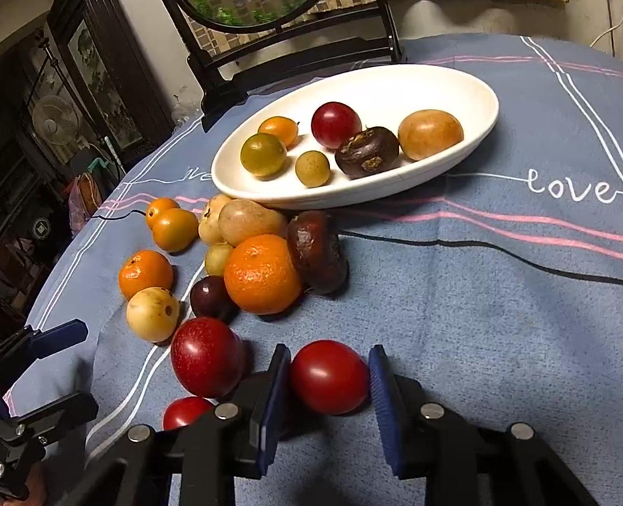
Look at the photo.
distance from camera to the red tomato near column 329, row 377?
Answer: 10.5 cm
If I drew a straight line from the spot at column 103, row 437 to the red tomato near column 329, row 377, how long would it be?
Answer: 16.4 cm
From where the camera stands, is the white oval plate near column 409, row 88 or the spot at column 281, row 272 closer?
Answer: the spot at column 281, row 272
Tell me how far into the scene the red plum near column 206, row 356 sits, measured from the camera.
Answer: 12.7 cm
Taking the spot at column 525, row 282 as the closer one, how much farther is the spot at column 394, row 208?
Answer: 7.3 cm
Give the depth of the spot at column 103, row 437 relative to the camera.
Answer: 13.6 cm
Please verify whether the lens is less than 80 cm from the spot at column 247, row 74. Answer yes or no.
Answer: yes
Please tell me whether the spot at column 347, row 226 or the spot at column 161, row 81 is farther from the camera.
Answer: the spot at column 161, row 81
